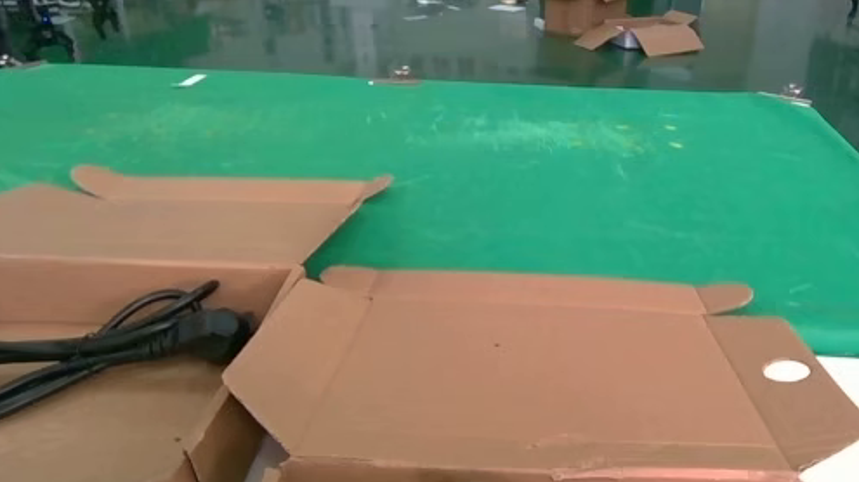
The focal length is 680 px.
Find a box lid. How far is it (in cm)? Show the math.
Position in the image: (556, 375)
Edges: (235, 361), (839, 389)
Size in the image = √((839 - 235)² + (389 - 361)²) = 605 px
Real size ≈ 31.2 cm
Depth = focal length × real size / size in the image = 680 × 31.2 / 605 = 35.1 cm
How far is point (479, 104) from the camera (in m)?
0.883
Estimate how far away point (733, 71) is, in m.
3.417
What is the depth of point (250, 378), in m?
0.335
